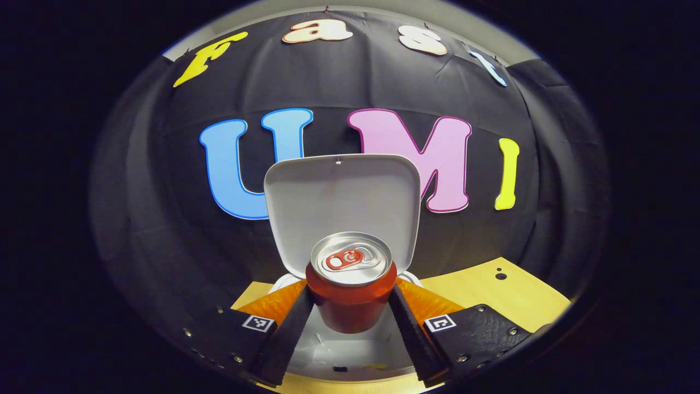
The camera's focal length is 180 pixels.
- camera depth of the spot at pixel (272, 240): 17.8 inches.
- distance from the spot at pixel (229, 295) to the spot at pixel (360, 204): 29.6 inches.
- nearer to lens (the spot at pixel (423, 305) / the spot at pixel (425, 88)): The spot at pixel (423, 305).
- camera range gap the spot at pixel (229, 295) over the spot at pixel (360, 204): 11.7 inches.
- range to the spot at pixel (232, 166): 14.2 inches.
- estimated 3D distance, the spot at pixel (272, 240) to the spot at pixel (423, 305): 18.0 inches.
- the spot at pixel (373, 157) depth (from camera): 7.6 inches.
